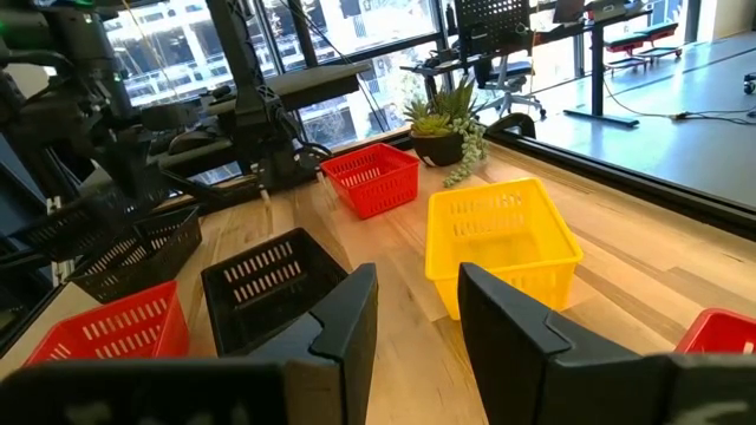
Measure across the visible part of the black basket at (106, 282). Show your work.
Physical size ≈ 17.5 cm
Opposite edges: (71, 281), (200, 233)
Size in pixels = √((200 - 71)² + (281 - 233)²) = 138 px
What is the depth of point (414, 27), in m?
3.635
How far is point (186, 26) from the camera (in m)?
2.531
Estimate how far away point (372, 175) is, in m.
0.643
